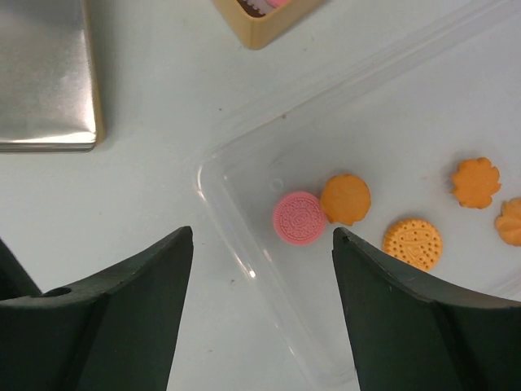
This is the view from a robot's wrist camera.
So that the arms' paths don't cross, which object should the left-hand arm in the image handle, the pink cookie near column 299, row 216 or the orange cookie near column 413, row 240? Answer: The pink cookie
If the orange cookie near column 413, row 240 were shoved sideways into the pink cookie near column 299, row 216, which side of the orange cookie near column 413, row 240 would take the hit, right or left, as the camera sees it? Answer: Left
